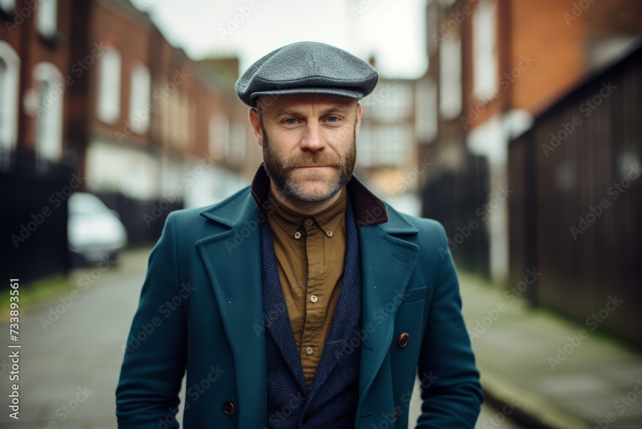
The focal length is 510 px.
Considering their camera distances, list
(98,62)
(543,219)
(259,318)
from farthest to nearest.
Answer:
(98,62) > (543,219) > (259,318)

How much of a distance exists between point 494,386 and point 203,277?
12.2ft

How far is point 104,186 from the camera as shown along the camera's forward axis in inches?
715

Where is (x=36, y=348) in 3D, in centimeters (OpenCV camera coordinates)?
(-337, 158, 608)

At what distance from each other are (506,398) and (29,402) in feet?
13.5

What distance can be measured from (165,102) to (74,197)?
1217 cm

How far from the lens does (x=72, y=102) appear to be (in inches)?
677

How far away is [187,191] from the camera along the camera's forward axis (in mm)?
24578

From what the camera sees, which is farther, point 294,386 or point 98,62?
point 98,62

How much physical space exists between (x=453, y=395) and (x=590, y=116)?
6.19 metres

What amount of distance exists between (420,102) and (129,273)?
16834 mm

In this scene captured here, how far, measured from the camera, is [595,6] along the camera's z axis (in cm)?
1077

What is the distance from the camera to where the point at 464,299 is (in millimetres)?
9484

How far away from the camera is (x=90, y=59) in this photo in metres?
17.3

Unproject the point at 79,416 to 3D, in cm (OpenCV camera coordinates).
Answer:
(-198, 165, 419)

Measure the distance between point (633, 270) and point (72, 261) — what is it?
36.0ft

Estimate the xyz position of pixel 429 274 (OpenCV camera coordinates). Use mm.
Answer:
(399, 220, 1892)

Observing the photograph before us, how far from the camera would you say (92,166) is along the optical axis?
17.9 meters

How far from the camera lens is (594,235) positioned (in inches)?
260

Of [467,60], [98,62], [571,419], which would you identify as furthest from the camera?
[98,62]

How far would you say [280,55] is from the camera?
180cm

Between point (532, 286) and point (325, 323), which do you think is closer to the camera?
point (325, 323)

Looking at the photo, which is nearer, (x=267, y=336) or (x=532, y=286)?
(x=267, y=336)
